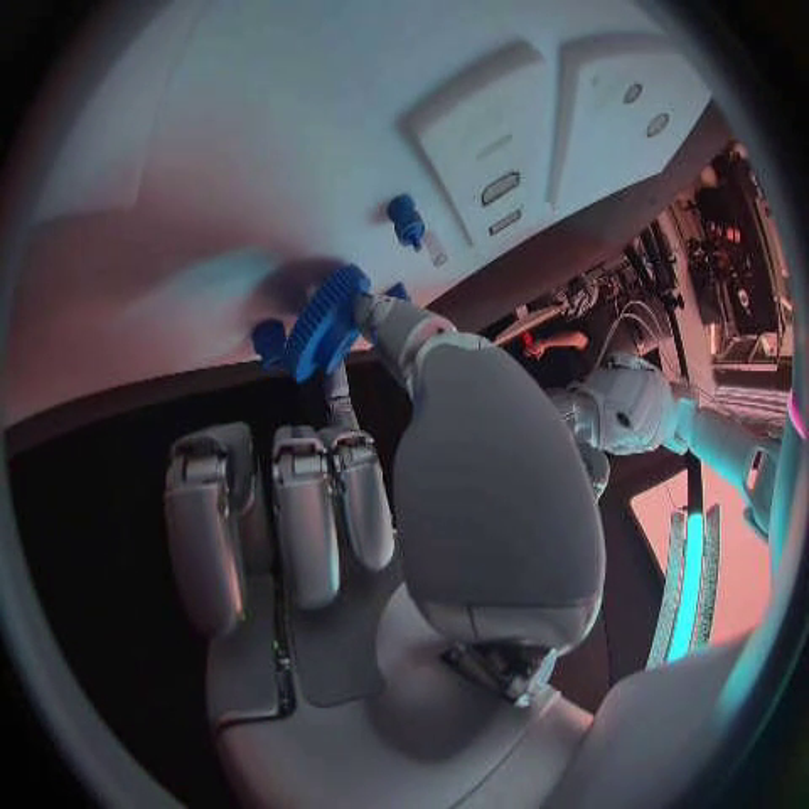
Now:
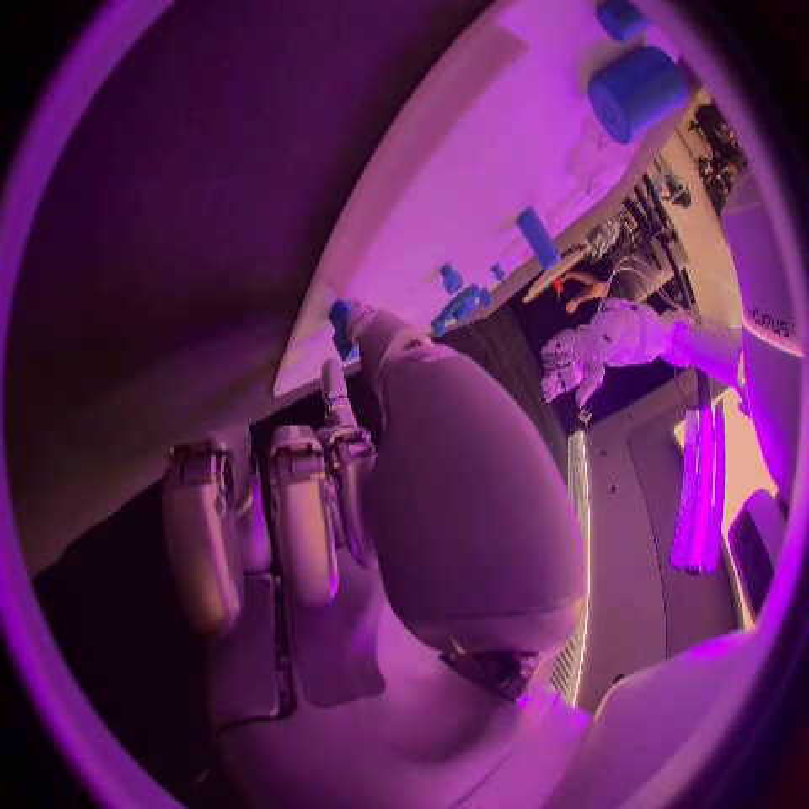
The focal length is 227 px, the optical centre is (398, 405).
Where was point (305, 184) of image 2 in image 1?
out of view
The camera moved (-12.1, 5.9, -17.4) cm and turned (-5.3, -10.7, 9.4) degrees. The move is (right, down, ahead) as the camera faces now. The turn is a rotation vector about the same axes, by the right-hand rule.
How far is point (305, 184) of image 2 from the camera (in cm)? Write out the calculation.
Same point in image 1: out of view, so can't triangulate
Estimated depth ≈ 6.1 cm
